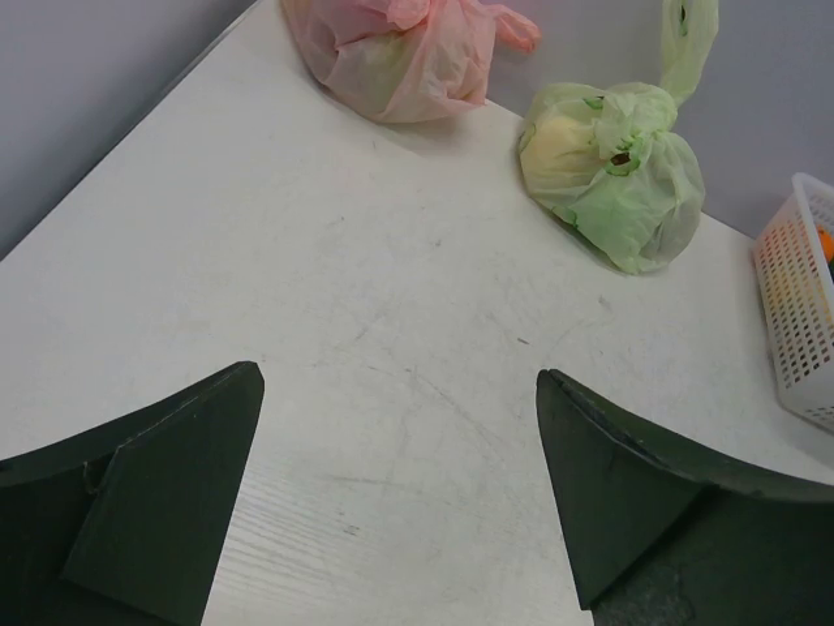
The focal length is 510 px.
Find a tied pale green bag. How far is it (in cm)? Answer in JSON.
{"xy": [603, 162], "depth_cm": 53.9}
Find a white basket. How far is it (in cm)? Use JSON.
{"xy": [791, 268], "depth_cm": 59.8}
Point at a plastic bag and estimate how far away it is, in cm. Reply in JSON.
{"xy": [398, 59], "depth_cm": 50.4}
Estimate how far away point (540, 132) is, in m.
0.554
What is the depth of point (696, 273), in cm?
63.6
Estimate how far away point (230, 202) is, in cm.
43.4
